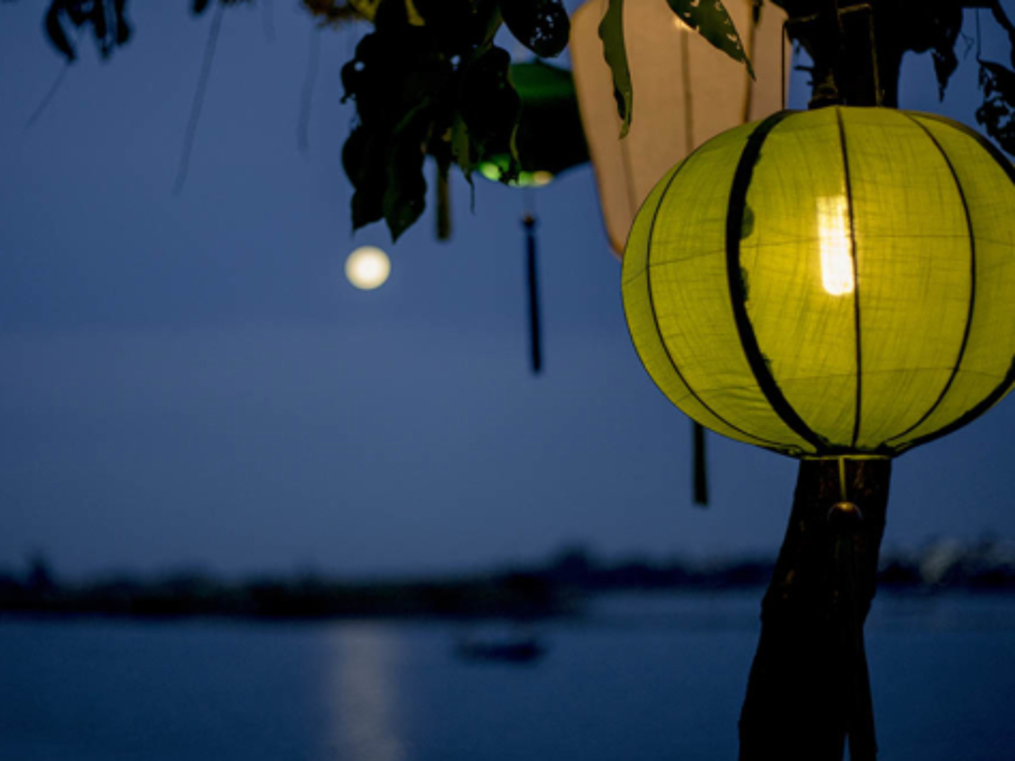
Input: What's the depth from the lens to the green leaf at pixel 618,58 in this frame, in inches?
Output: 46.8 inches
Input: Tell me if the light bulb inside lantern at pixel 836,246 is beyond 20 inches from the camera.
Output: Yes
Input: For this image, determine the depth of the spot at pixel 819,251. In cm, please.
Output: 109.2 centimetres
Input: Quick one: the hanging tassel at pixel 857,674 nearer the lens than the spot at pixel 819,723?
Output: Yes
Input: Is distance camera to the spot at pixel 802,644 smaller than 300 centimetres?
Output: Yes
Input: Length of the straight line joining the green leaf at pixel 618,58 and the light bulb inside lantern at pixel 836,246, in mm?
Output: 259 millimetres
